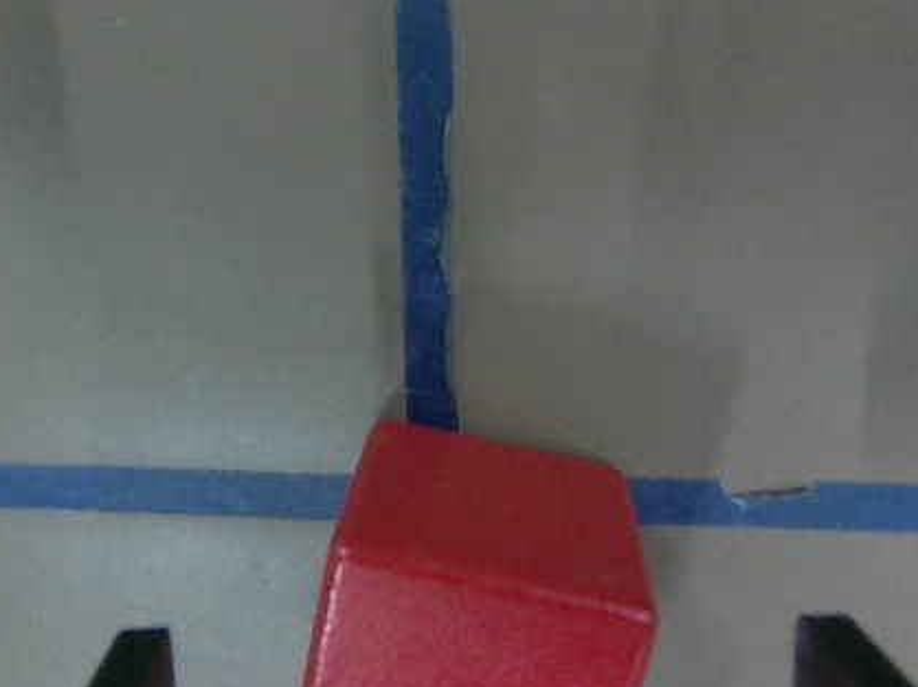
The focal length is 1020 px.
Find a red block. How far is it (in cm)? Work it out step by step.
Position in the image: (488, 622)
Edges: (321, 607), (644, 672)
Size in the image = sqrt((644 - 321)**2 + (672 - 607)**2) = 329 px
Real size ~ 4.8 cm
Distance = focal length * real size / size in the image = 1020 * 4.8 / 329 = 14.9 cm
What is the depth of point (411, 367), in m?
0.193
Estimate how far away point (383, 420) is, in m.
0.196
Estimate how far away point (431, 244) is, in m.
0.187
